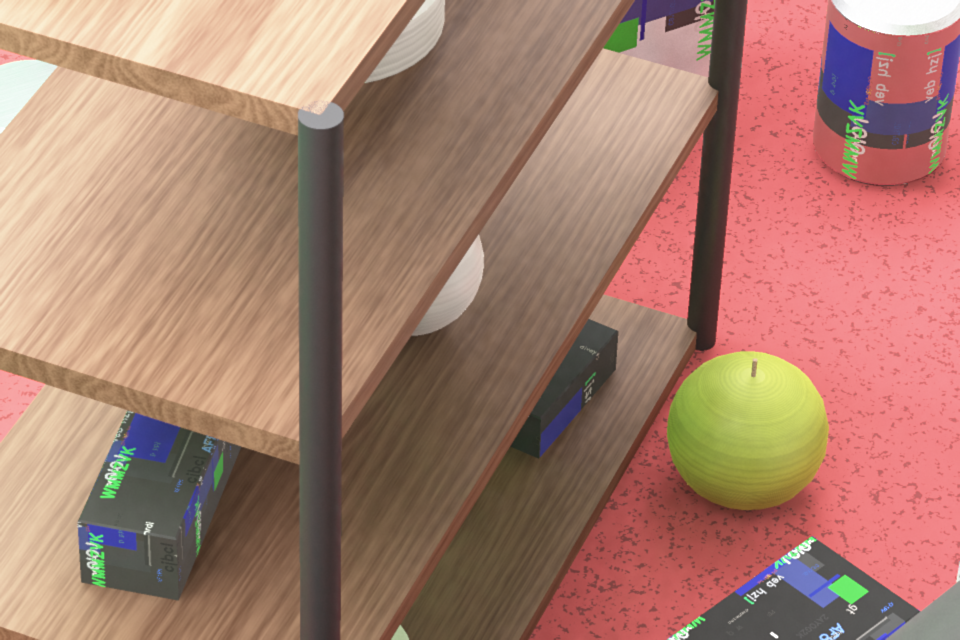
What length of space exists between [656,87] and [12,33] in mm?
559

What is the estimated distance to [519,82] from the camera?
1.555 metres

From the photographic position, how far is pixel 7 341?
142.3 centimetres

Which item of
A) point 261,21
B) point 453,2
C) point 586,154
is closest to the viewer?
point 261,21

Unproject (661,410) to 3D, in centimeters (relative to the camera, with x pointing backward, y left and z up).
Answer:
(-188.9, -9.2, -4.6)

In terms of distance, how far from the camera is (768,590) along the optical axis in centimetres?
169.2

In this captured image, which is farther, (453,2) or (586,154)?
(586,154)

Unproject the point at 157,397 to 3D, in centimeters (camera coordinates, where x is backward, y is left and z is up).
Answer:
(-140.2, 12.2, -2.9)

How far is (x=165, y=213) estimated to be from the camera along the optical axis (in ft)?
4.867

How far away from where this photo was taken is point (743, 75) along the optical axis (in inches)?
82.76

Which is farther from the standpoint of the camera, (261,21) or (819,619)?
(819,619)

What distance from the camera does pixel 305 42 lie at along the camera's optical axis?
131.0 centimetres

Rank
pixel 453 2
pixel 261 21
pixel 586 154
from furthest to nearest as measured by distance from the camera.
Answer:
pixel 586 154 → pixel 453 2 → pixel 261 21

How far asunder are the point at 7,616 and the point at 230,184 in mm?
203

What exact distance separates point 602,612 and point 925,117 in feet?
1.244

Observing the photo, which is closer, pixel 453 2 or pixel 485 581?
pixel 453 2

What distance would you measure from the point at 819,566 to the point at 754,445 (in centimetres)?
10.0

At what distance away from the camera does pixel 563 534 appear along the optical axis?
180.2 centimetres

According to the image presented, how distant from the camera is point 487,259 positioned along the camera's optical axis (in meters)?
1.712

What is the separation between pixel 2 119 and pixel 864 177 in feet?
1.574

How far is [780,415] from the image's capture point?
1790mm

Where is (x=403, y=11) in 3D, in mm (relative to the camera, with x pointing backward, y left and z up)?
(-1331, 27, 111)

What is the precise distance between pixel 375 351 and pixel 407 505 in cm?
17.7
